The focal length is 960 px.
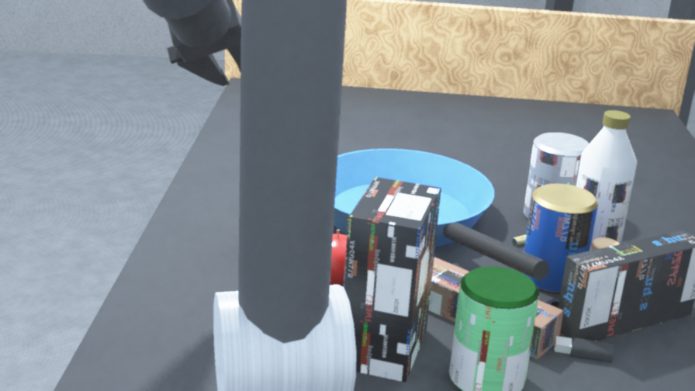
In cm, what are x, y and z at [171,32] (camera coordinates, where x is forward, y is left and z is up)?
(91.5, 16.9, 15.6)

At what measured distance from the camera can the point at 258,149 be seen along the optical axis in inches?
26.15

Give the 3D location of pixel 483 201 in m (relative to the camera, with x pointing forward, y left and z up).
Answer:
(1.254, -0.178, -0.008)

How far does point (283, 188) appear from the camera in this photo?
0.671 meters

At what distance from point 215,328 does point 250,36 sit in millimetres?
268

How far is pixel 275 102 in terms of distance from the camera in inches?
25.34

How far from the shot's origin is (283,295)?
70.9 centimetres

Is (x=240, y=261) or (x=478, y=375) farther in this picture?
(x=478, y=375)

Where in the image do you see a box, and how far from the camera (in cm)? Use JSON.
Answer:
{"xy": [628, 286], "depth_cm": 100.7}

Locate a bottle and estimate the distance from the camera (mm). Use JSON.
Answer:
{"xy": [610, 174], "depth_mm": 1130}

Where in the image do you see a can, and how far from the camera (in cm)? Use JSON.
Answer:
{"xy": [493, 330], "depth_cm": 87.8}

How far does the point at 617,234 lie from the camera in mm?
1170

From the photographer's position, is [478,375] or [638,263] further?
[638,263]

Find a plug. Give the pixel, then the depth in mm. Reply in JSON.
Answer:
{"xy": [585, 348], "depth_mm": 982}

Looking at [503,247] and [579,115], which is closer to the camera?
[503,247]

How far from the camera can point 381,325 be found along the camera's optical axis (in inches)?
36.03

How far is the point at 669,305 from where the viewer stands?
3.452 feet

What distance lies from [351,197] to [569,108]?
57.5 centimetres

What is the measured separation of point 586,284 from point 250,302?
40.6cm

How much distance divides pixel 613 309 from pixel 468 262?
0.678 ft

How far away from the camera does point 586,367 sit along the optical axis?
97.5 centimetres
